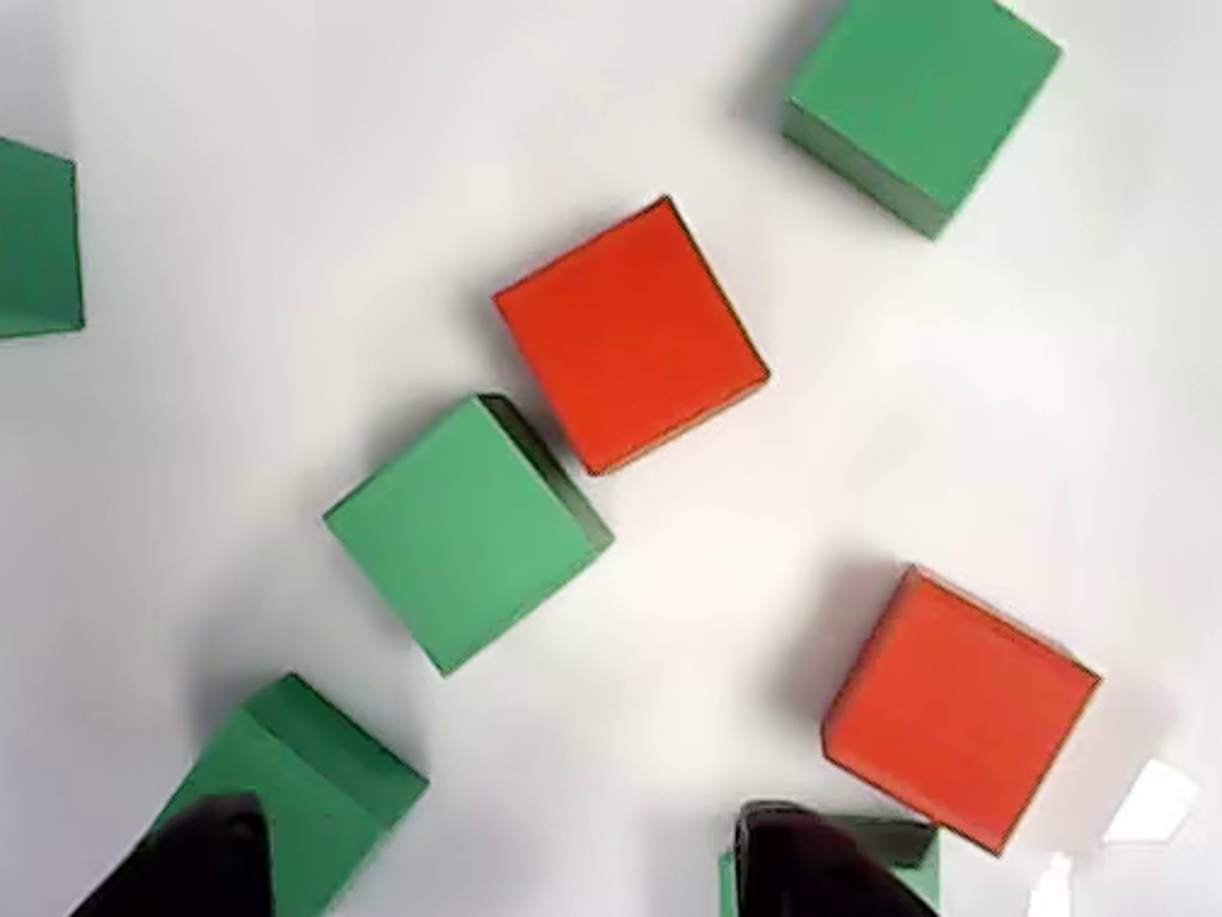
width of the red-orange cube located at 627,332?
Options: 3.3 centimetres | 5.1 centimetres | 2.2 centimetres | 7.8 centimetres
2.2 centimetres
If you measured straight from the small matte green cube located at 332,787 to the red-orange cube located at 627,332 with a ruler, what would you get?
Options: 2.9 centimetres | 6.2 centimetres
6.2 centimetres
